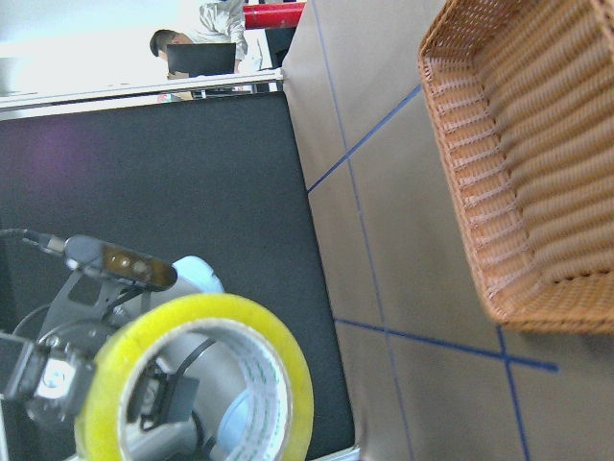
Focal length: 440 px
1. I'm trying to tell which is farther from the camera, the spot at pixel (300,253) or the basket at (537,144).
spot at pixel (300,253)
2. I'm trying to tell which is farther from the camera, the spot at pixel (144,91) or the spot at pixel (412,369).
spot at pixel (144,91)
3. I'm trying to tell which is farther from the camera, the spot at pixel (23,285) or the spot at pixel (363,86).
spot at pixel (23,285)
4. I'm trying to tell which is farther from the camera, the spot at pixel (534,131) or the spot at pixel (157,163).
spot at pixel (157,163)
